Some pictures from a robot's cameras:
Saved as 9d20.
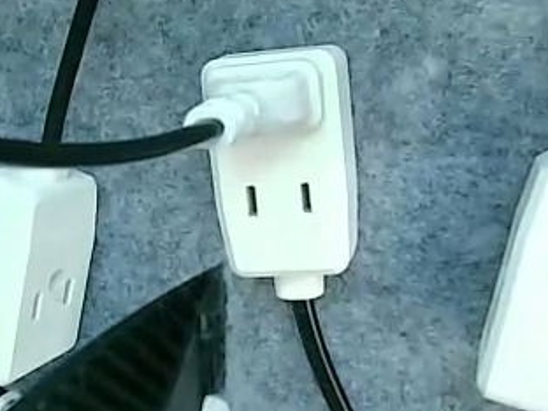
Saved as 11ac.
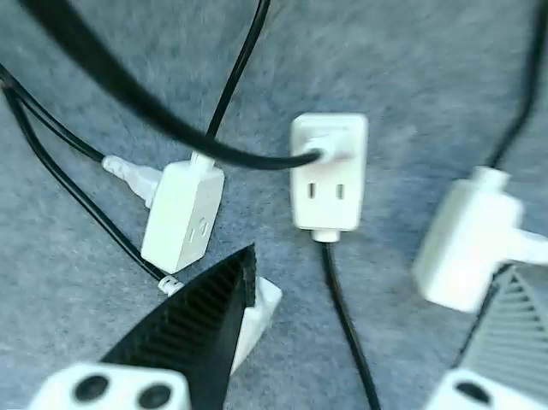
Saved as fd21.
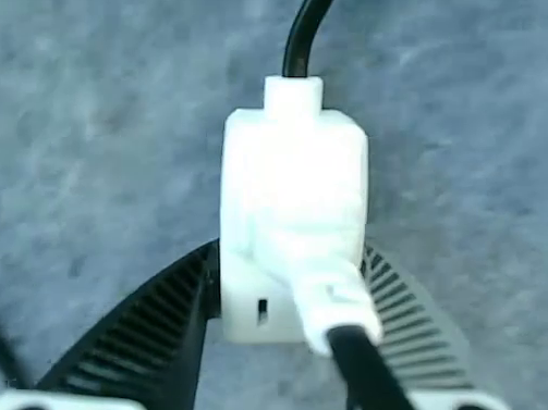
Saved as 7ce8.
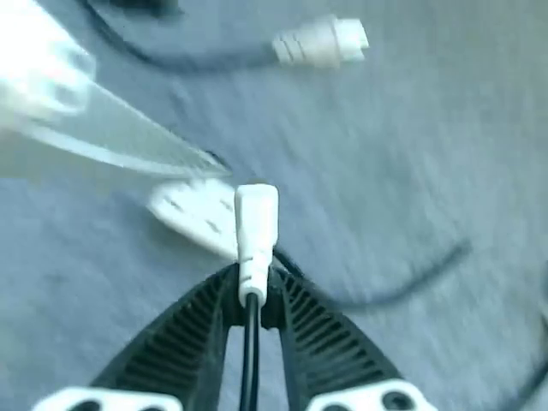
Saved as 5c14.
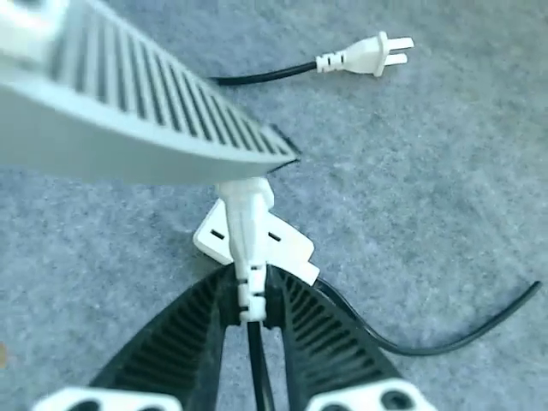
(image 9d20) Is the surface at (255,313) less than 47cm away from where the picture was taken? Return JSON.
{"result": true}
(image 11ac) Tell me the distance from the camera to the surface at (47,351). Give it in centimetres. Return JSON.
{"result_cm": 24.0}
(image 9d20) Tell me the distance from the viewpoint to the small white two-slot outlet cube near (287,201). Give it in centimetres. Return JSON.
{"result_cm": 16.4}
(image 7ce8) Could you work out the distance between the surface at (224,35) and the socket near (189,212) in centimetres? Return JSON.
{"result_cm": 11.3}
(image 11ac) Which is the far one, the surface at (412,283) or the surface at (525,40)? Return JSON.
{"result": "surface at (412,283)"}
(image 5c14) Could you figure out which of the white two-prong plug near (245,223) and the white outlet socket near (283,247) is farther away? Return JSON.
{"result": "white outlet socket"}
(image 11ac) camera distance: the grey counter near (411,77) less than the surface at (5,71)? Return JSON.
{"result": true}
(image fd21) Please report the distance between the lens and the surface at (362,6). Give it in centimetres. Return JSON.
{"result_cm": 11.9}
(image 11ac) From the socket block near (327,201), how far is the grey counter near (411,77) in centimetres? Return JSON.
{"result_cm": 6.1}
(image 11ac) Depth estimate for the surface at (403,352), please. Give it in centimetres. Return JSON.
{"result_cm": 19.4}
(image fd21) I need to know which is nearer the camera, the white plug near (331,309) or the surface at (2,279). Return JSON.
{"result": "white plug near (331,309)"}
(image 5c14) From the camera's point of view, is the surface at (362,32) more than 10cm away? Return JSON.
{"result": true}
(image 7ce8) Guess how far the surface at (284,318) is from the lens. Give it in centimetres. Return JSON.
{"result_cm": 10.5}
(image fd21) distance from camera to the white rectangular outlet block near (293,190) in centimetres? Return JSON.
{"result_cm": 10.3}
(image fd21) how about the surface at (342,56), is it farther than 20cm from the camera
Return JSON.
{"result": false}
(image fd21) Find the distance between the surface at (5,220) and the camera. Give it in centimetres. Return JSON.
{"result_cm": 14.7}
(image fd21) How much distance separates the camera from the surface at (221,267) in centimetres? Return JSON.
{"result_cm": 11.2}
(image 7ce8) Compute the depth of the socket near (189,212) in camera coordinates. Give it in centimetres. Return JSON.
{"result_cm": 18.2}
